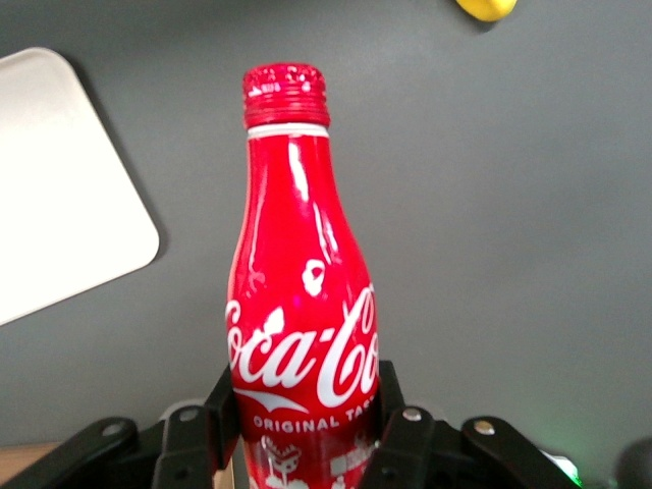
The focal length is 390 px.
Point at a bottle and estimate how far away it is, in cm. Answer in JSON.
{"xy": [302, 333], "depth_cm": 11.2}
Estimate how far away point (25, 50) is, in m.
0.437
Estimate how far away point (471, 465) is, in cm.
9.4
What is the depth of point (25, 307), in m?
0.497
